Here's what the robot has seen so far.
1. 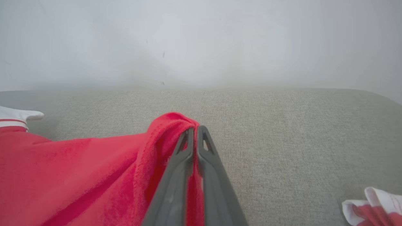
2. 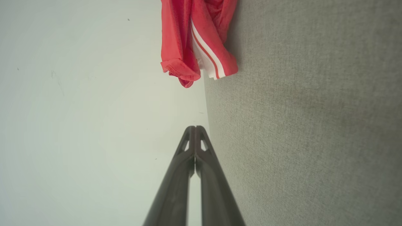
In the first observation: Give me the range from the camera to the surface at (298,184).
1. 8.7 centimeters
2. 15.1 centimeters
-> 2. 15.1 centimeters
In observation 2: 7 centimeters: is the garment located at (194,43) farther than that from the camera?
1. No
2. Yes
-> 2. Yes
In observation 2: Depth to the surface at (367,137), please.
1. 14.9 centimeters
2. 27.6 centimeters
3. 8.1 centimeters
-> 3. 8.1 centimeters
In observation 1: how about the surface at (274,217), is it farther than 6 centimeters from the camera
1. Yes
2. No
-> 1. Yes
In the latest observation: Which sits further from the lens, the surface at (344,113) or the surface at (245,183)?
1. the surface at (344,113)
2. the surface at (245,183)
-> 2. the surface at (245,183)
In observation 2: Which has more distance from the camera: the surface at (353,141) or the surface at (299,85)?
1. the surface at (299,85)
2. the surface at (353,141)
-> 1. the surface at (299,85)
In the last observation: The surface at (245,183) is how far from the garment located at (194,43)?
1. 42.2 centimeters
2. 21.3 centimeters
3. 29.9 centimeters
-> 2. 21.3 centimeters
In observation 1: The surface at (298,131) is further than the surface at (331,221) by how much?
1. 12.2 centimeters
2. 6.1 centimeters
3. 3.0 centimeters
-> 2. 6.1 centimeters
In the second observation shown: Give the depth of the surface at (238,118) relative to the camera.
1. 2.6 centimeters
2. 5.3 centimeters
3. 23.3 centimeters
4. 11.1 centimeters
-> 3. 23.3 centimeters
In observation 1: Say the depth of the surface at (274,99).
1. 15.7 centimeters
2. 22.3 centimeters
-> 2. 22.3 centimeters
